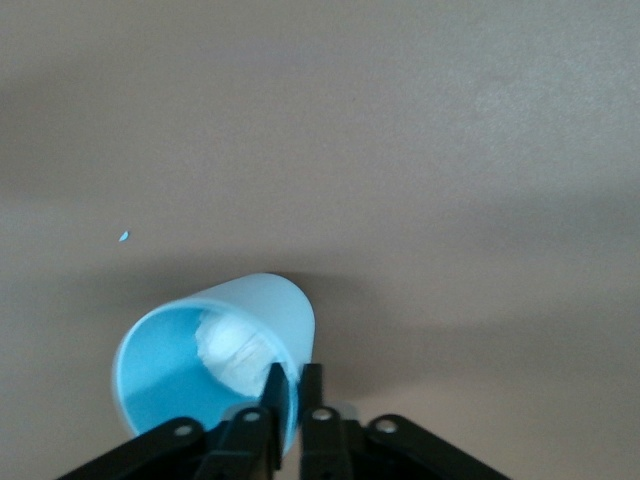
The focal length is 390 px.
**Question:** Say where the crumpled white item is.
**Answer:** Inside the cup

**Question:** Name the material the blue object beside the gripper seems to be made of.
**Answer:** Plastic

**Question:** Taking depth into account, what's the distance between point column 208, row 21 and the cup at column 215, row 365? Reply in plain English.
**Answer:** The straight-line distance between point column 208, row 21 and the cup at column 215, row 365 is 7 inches.

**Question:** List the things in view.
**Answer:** Light blue cup, crumpled white item, small blue scrap, black gripper, grey-beige surface

